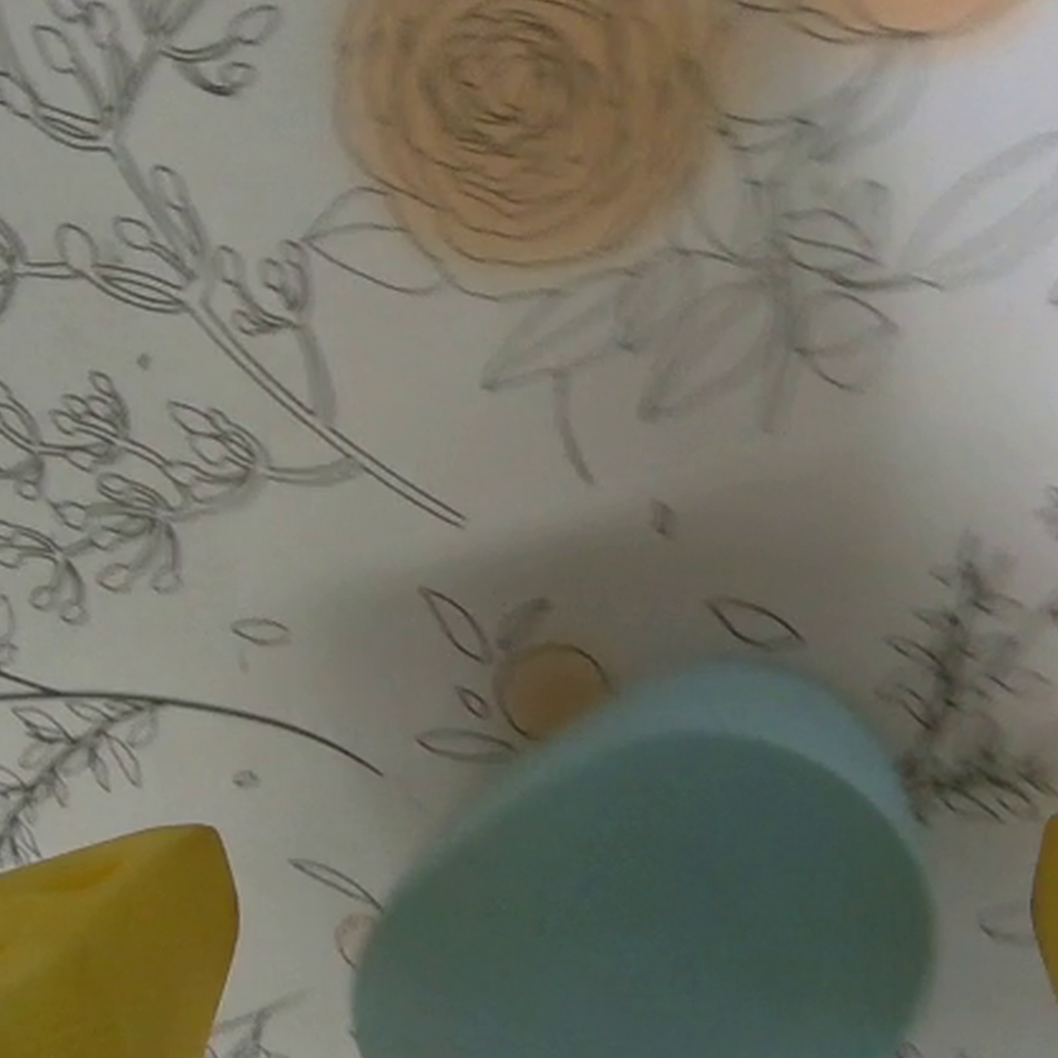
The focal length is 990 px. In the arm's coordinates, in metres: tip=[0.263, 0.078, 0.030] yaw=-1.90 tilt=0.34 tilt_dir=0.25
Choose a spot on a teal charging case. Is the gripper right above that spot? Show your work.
Teal charging case: at (655, 925)
Going straight down, the gripper lands at: (636, 869)
Offset right in the image ≈ 0.003 m
Offset up in the image ≈ -0.002 m
Image right, in the arm's axes = (cos(yaw), sin(yaw)) = (cos(-1.90), sin(-1.90)) = (-0.323, -0.946)
Image up, in the arm's axes = (-sin(yaw), cos(yaw)) = (0.946, -0.323)
Move = offset right × image right + offset up × image up = 0.003 × (-0.323, -0.946) + (-0.002) × (0.946, -0.323) = (-0.003, -0.002) m
Target = tip + move = (0.263, 0.078) + (-0.003, -0.002) = (0.260, 0.076) m
Length of the move = √((-0.003)² + (-0.002)²) = 0.004 m
Lined up (within 0.02 m)? 0.004 < 0.02, so yes
